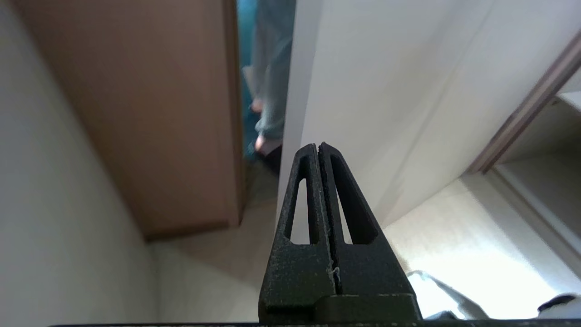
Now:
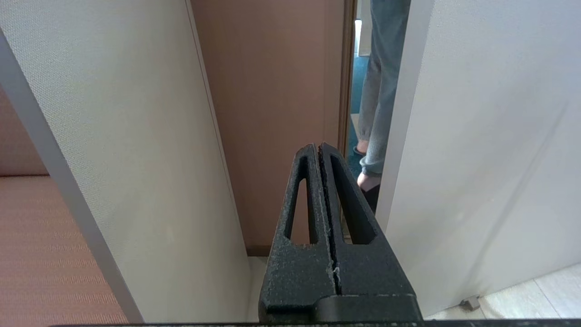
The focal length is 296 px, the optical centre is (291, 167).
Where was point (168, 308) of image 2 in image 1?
out of view
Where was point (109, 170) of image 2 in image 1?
out of view
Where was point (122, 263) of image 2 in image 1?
out of view
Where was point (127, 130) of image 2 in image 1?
out of view
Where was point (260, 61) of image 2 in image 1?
[120, 29]
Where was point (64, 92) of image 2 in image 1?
out of view
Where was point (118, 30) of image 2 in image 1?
out of view
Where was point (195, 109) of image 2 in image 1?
[37, 108]
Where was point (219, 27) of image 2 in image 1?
out of view
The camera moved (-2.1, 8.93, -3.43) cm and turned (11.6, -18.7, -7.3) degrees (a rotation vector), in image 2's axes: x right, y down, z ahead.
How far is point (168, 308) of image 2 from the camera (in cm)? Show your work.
Same point in image 1: out of view, so can't triangulate
Depth by eye: about 39.6 cm
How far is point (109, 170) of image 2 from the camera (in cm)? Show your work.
Same point in image 1: out of view, so can't triangulate
Depth by eye: about 30.4 cm
